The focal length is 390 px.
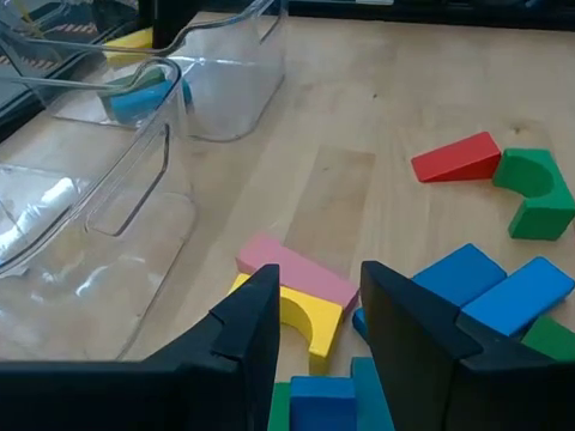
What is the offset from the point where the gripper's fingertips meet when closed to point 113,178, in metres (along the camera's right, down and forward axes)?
(-0.085, -0.036, 0.060)

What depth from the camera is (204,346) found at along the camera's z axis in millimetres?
62

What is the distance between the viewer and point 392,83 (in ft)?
1.30

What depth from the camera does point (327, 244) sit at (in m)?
0.26

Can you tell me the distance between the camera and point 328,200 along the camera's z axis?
28.7 cm

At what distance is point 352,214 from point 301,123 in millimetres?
120

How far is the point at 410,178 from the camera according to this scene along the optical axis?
299 millimetres

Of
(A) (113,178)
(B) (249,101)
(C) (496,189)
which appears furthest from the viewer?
(B) (249,101)

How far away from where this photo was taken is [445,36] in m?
0.47

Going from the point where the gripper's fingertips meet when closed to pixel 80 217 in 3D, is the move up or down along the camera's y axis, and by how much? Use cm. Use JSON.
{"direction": "up", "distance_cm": 1.9}

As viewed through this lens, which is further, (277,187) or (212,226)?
(277,187)

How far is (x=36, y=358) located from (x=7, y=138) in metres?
0.25

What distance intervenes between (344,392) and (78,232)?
0.13 meters

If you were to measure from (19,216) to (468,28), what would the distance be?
1.701 feet

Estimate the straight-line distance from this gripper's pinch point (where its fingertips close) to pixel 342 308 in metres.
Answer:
0.09

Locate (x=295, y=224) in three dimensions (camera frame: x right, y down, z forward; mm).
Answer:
(5, 6, 272)

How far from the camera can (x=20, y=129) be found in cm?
37.3

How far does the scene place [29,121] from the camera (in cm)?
38.2

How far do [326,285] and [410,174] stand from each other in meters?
0.13

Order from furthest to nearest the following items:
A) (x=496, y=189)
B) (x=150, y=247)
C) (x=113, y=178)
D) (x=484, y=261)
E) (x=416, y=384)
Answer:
(x=496, y=189)
(x=150, y=247)
(x=484, y=261)
(x=113, y=178)
(x=416, y=384)

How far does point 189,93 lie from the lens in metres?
0.31

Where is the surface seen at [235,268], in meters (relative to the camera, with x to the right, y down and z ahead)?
(-0.033, 0.034, 0.248)

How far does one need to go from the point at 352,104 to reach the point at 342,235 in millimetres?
164

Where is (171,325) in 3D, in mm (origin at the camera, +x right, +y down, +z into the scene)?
(-67, 64, 223)

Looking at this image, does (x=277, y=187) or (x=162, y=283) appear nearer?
(x=162, y=283)

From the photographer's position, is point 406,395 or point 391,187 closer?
point 406,395

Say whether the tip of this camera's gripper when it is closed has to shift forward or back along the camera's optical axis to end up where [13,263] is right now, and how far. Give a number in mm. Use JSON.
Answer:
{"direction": "forward", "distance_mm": 22}
